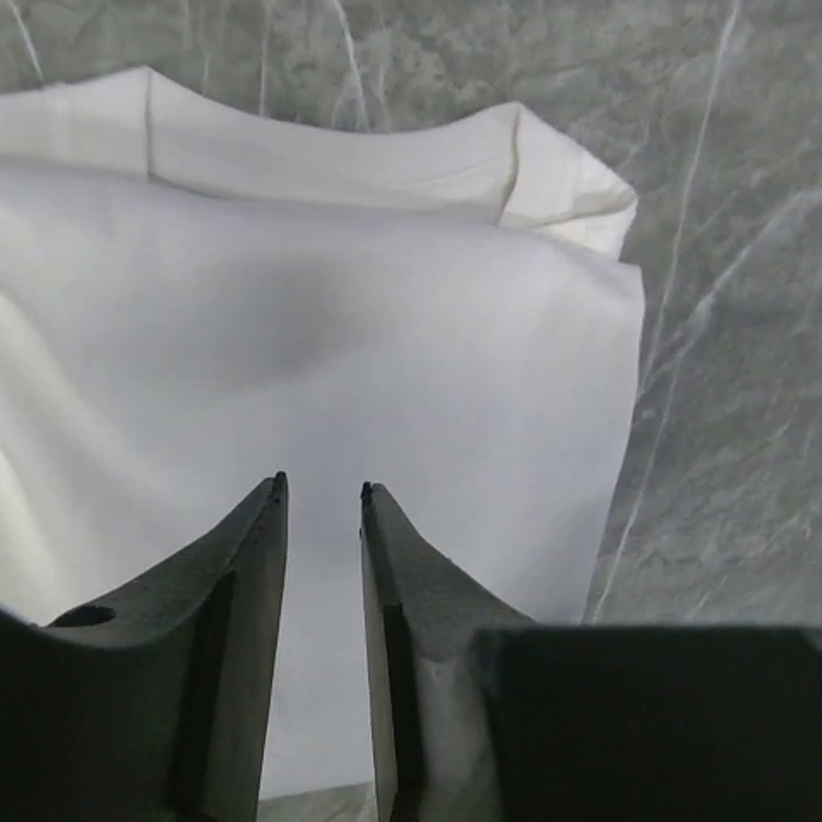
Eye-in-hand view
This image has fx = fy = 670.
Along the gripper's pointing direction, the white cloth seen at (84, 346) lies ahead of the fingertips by 2.1 in.
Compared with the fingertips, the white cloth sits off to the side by 2.8 in to the left.
